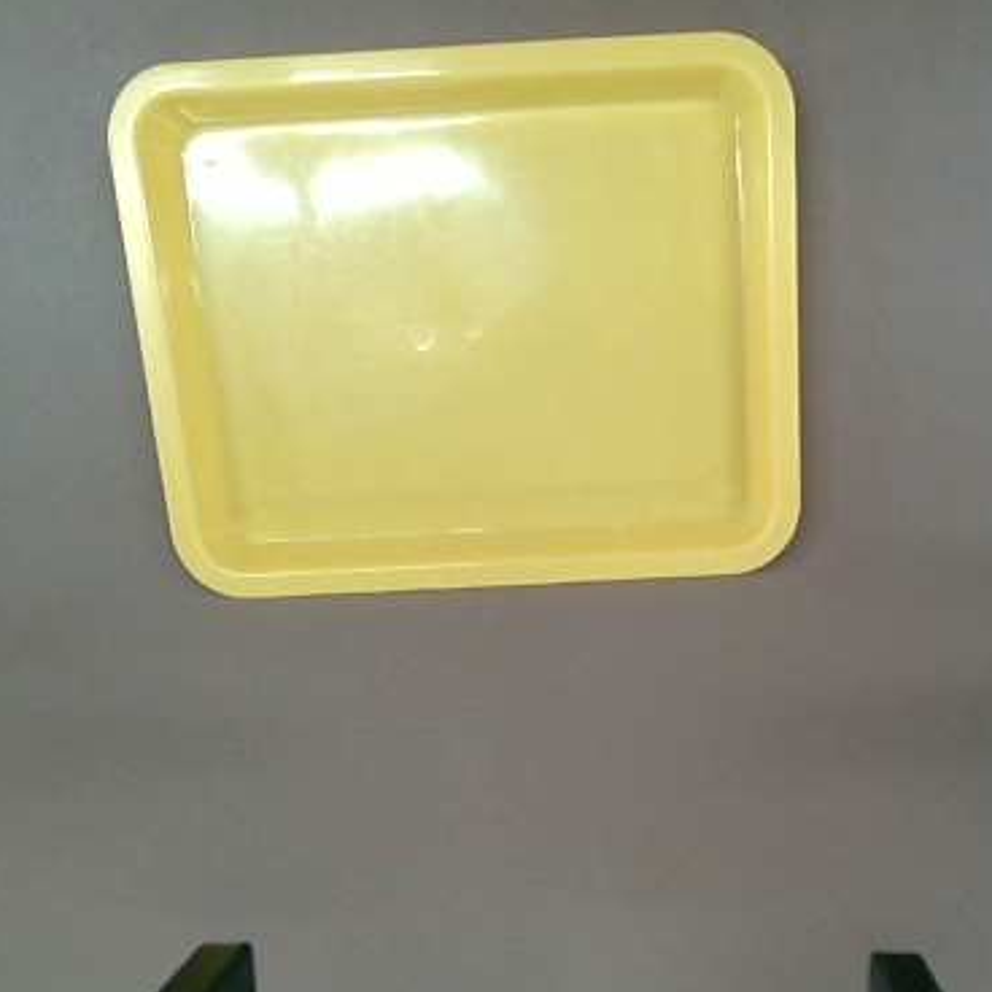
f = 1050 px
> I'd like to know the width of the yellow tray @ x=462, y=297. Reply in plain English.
The true width of the yellow tray @ x=462, y=297 is 33.2 cm.
